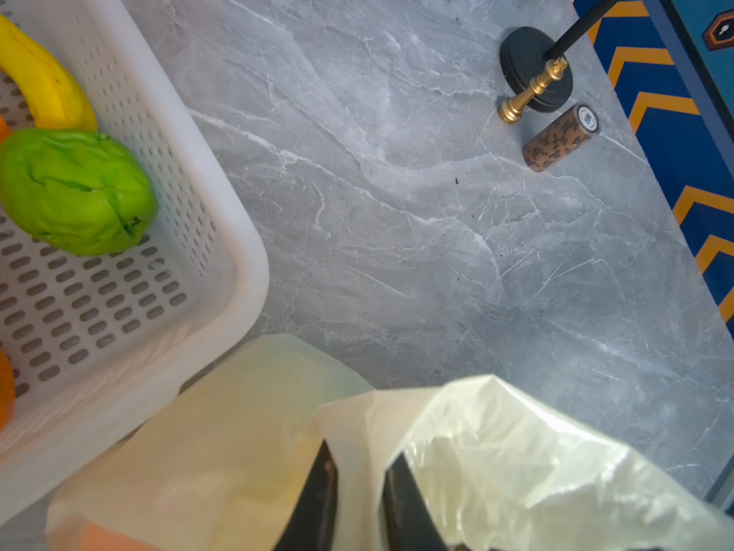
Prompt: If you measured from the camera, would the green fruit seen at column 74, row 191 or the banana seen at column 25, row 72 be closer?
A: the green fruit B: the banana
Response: A

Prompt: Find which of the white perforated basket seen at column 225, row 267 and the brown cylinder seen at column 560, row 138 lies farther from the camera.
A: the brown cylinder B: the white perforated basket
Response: A

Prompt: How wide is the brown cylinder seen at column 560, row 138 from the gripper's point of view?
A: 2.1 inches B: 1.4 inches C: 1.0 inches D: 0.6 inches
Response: B

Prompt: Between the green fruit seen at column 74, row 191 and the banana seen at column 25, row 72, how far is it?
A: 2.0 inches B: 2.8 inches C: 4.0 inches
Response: C

